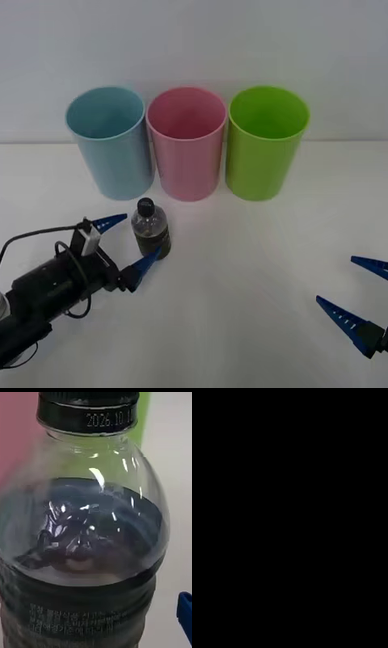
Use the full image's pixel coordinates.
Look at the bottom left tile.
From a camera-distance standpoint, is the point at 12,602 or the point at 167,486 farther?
the point at 167,486

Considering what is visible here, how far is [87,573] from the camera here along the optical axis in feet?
0.343

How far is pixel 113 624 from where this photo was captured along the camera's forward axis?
0.404 ft

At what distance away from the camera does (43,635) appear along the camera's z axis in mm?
124

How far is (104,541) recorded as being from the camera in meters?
0.105

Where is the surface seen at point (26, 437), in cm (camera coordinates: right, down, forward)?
(-5.2, -6.1, 24.2)

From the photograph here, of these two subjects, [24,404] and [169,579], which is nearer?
[24,404]

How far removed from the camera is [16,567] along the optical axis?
10.9cm

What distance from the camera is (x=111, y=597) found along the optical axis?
11.3 centimetres

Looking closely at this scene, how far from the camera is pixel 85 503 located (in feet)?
0.343

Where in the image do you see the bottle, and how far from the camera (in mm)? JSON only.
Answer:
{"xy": [80, 551], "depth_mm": 103}

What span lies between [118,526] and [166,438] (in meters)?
0.427

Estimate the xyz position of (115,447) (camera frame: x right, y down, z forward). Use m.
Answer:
(0.006, -0.023, 0.107)

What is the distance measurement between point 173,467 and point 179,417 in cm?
19.1

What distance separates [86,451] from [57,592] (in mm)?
46

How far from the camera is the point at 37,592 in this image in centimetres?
11.1

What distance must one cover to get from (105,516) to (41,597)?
0.035 m

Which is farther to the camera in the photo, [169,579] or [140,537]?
[169,579]
